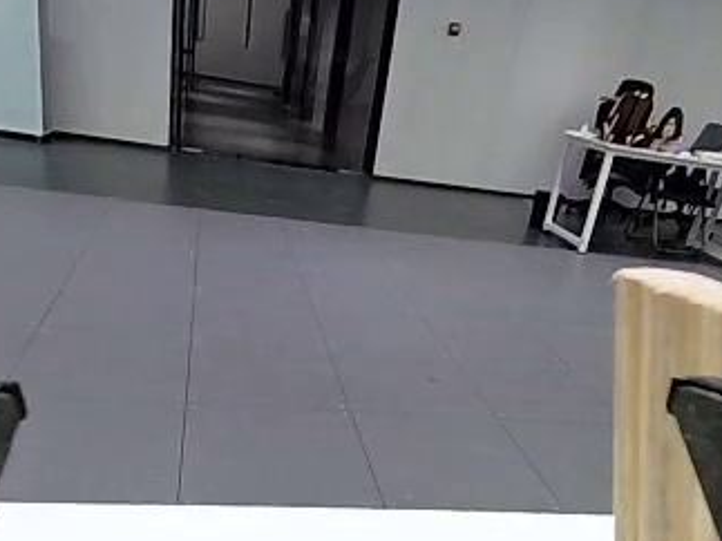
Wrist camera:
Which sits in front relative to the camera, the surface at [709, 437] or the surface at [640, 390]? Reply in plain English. The surface at [709, 437] is nearer.
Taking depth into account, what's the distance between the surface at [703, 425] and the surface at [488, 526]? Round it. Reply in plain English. Approximately 39 cm.
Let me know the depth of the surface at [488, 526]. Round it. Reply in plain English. That's 44 cm.
